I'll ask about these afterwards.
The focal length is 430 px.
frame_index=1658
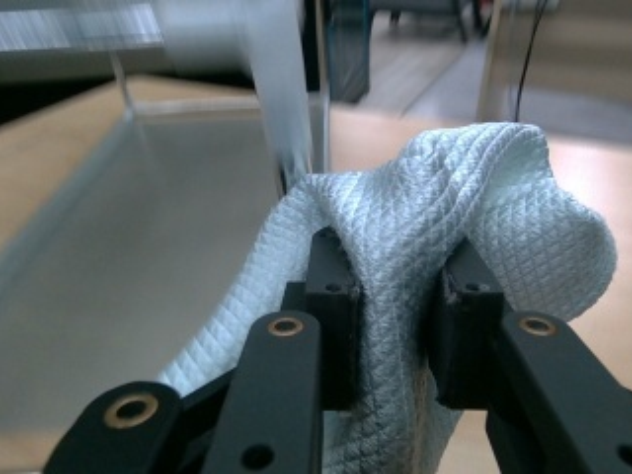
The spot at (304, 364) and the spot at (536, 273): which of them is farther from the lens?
The spot at (536, 273) lies farther out.
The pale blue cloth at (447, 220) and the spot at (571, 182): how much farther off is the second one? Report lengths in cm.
30.3 cm.
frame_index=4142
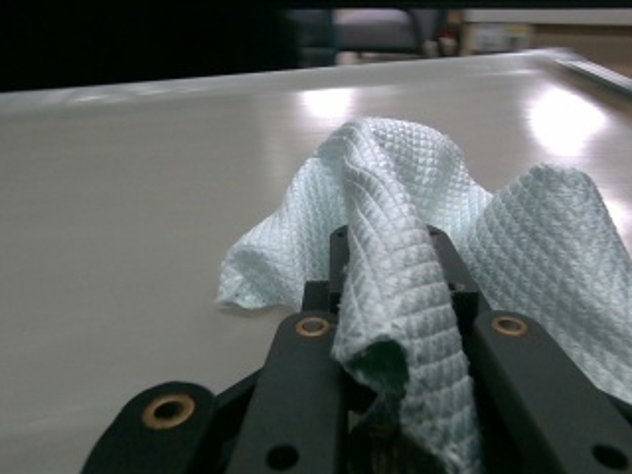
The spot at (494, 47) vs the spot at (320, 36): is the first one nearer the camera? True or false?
True
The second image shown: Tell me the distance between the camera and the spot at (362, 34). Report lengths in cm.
307.5 cm or so.
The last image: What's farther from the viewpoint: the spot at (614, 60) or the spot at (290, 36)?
Probably the spot at (290, 36).
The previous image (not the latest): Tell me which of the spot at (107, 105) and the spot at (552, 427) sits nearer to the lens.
The spot at (552, 427) is nearer the lens.
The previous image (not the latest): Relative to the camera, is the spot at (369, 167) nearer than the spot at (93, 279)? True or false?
False
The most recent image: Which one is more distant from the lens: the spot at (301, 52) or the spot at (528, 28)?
The spot at (301, 52).
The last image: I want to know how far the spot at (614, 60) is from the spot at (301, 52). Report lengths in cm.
They're about 100.7 cm apart.
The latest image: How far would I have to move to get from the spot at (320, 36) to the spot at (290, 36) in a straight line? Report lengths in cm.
It comes to 33.7 cm.
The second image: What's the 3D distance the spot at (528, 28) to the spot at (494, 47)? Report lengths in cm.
Around 10.8 cm.
